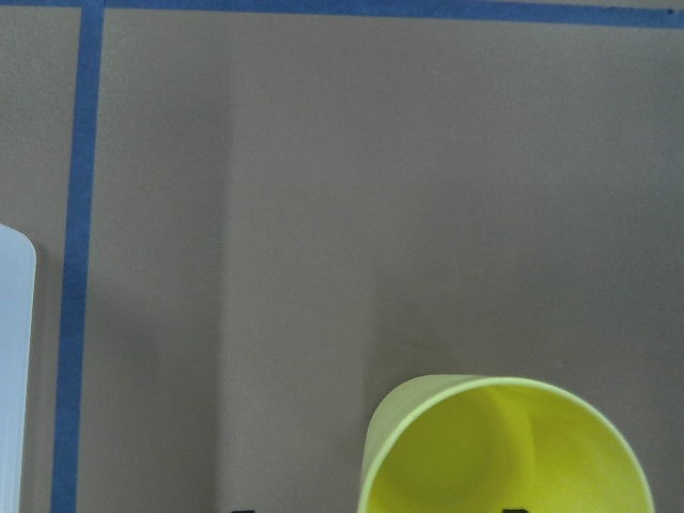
i need the depth for the surface at x=553, y=64
Use a full sentence.
The camera is separated from the surface at x=553, y=64 by 22.5 cm.

8.8 cm — is the surface at x=176, y=25 closer than that to the camera? Yes or no?
No

Work out how far the surface at x=288, y=293 is from the camera's viewpoint. Use a full sentence.
In camera coordinates, the surface at x=288, y=293 has a depth of 21.1 cm.

Estimate depth: the surface at x=125, y=179. Use a full sentence.
Measured from the camera, the surface at x=125, y=179 is 21.2 cm away.

